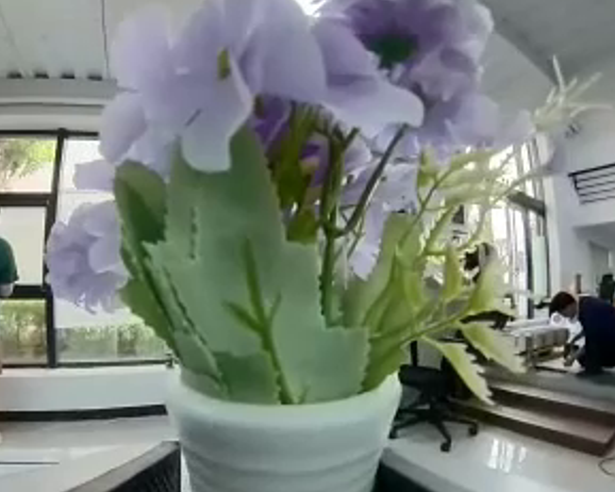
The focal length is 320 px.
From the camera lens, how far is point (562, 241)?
4.463m

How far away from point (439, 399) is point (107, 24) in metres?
3.735

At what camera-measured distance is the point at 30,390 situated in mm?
1811

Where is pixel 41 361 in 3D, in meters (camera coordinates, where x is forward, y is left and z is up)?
(2.129, 2.301, -0.923)

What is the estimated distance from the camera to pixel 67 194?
2.446m

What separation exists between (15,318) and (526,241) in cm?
638.6

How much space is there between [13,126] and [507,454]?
465.1 centimetres

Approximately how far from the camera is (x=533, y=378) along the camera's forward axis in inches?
89.34

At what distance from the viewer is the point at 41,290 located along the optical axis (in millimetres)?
2233

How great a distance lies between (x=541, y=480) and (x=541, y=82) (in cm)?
283.2

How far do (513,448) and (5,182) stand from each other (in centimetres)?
453.8

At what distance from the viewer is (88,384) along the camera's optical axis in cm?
201.4

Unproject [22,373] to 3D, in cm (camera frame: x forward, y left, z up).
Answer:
(185.4, 226.0, -93.6)

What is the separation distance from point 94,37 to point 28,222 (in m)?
1.633

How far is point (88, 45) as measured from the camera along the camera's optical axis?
77.30 inches

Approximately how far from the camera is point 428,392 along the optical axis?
2363 mm

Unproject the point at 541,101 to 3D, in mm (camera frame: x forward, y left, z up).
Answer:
(2425, -1998, 1293)

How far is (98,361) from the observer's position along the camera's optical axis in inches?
92.50
